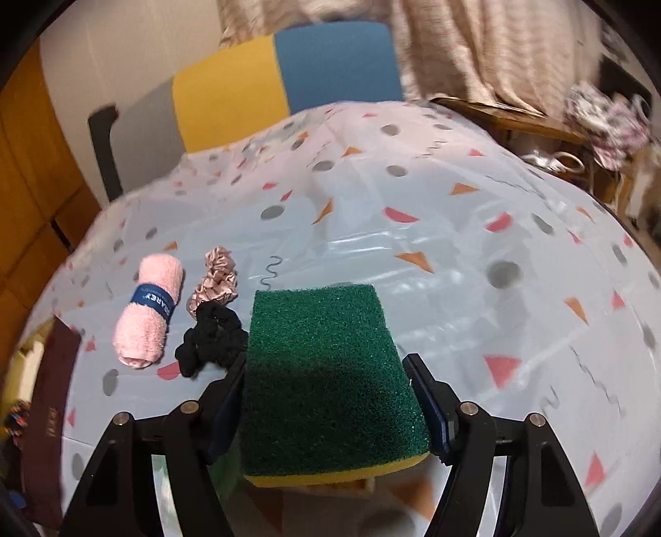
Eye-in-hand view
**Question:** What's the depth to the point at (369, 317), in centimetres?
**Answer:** The point at (369, 317) sits about 11.4 centimetres away.

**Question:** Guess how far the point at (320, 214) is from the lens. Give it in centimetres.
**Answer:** 26.3 centimetres.

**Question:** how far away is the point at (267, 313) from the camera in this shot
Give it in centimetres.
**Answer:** Roughly 11.8 centimetres.

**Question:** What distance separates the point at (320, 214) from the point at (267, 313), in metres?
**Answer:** I get 0.173 metres.

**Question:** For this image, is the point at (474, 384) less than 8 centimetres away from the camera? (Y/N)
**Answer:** N

